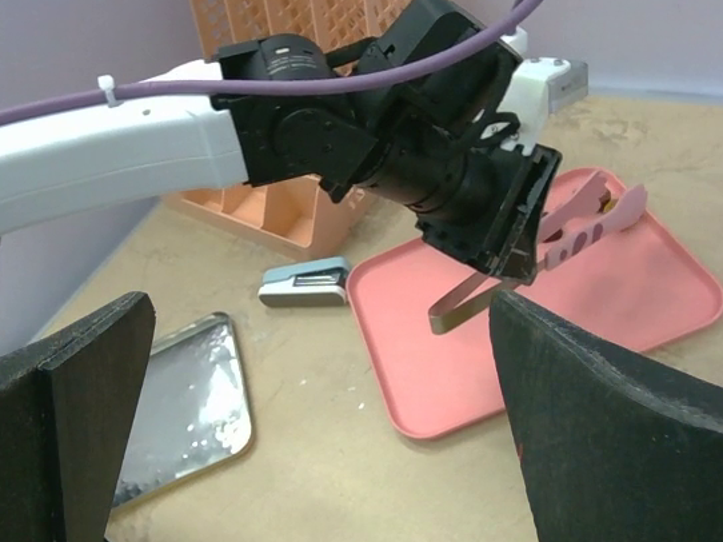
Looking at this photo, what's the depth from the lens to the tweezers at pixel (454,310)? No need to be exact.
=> 46 cm
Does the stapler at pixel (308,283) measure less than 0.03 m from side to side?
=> no
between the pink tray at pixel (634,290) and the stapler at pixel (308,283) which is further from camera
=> the stapler
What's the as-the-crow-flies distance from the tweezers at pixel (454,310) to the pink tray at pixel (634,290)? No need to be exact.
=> 19 cm
